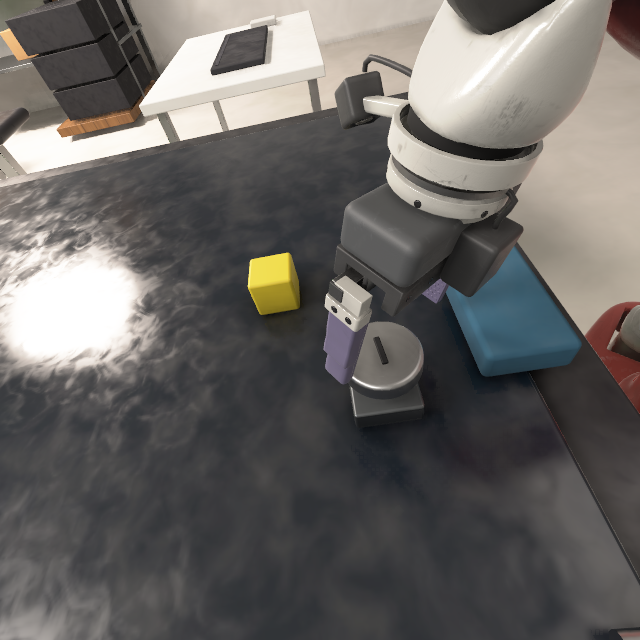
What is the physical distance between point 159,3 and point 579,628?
17.821 feet

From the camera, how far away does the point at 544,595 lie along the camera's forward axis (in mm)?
226

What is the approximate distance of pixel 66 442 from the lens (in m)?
0.359

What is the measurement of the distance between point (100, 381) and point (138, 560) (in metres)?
0.203

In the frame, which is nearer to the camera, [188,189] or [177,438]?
[177,438]

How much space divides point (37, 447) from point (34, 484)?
0.133ft

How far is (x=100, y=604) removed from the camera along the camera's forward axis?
0.867 ft

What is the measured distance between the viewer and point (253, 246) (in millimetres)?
519

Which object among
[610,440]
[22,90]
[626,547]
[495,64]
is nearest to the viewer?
[495,64]

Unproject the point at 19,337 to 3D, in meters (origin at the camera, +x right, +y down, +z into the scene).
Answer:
(-0.404, 0.024, 0.477)

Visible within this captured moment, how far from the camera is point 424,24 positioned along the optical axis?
4023mm

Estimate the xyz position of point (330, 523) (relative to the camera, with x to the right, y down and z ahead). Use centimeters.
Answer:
(0.8, 15.6, 27.3)

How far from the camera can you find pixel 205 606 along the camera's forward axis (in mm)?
253

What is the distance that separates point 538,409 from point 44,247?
2.519 feet

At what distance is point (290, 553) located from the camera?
10.41 inches

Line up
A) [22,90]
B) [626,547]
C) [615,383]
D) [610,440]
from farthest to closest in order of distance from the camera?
[22,90] → [615,383] → [610,440] → [626,547]

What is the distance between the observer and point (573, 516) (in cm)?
25.0

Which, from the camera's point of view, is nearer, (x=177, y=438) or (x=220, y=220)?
(x=177, y=438)

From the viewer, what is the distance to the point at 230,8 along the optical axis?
389.5cm

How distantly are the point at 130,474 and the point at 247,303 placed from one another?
0.714ft

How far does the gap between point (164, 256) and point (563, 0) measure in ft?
1.755

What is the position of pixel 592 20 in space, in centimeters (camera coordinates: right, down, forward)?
(8.2, -9.0, 10.6)

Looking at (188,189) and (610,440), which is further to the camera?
(188,189)
